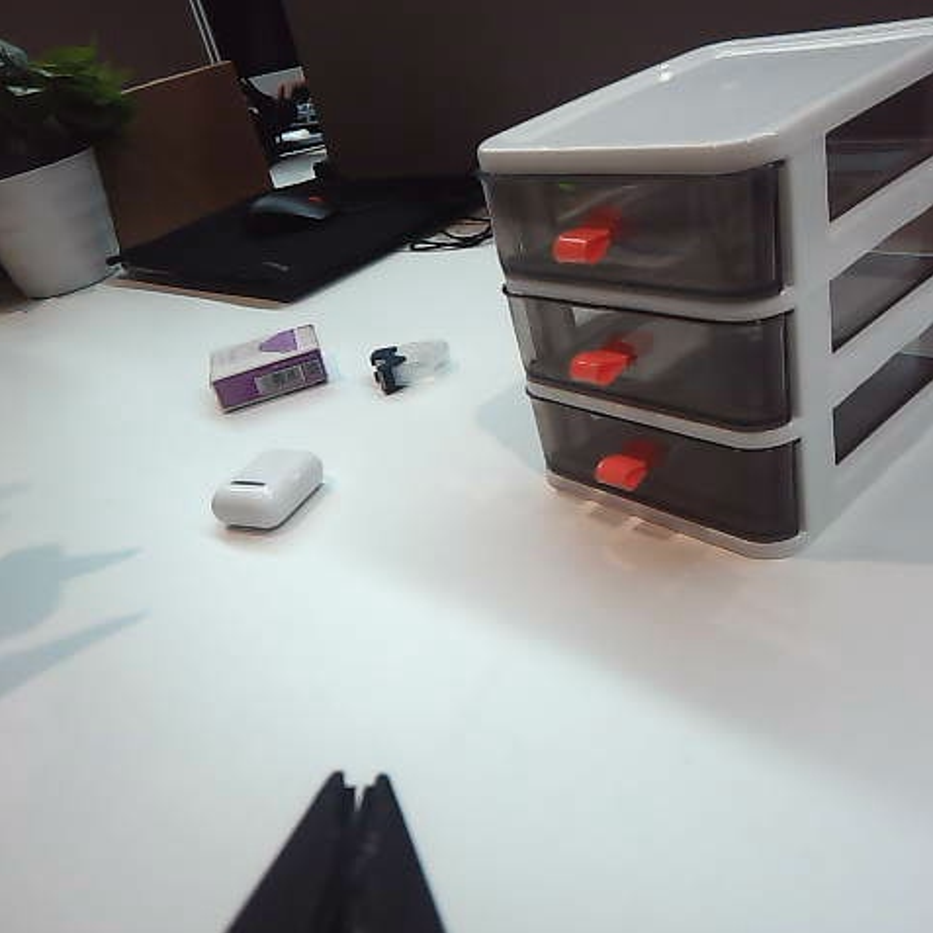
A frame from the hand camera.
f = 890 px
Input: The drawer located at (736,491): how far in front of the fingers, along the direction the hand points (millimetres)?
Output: Roughly 220 mm.
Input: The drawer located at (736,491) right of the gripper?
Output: Yes.
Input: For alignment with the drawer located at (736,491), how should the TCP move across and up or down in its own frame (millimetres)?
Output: 114 mm to the right / 102 mm down.
